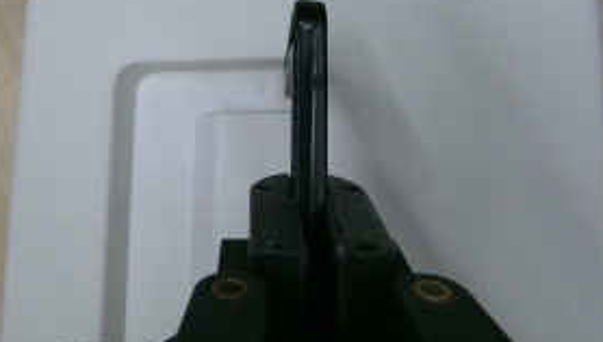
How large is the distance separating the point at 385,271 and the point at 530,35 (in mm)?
109

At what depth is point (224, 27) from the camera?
5.60 inches

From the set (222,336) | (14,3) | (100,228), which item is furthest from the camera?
(14,3)

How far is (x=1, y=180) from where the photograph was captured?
21.2cm

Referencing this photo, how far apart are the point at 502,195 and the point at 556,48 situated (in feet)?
0.156

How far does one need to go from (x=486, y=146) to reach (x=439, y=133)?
1.4cm

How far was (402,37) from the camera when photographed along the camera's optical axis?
15.3cm

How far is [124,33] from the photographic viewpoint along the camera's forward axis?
0.470 ft

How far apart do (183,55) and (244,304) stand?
97 mm

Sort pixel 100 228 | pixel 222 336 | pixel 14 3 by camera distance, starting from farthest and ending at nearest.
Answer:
pixel 14 3 → pixel 100 228 → pixel 222 336

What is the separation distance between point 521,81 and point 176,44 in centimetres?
10.5

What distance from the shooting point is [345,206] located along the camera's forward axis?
0.091 metres

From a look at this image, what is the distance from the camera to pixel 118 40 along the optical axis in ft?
0.470

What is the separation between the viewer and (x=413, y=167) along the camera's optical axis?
152mm

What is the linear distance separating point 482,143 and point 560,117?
2.4 cm

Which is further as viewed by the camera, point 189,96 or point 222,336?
point 189,96

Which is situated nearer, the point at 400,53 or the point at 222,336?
the point at 222,336

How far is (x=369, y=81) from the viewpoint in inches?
6.10

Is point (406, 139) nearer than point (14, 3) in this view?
Yes

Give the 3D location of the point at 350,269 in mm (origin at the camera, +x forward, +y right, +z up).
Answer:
(75, 7, -15)

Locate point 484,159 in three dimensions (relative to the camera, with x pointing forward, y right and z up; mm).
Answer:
(150, 55, 4)

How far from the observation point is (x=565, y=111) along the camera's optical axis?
0.150 m

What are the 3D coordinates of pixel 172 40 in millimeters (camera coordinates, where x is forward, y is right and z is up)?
(142, -40, 40)
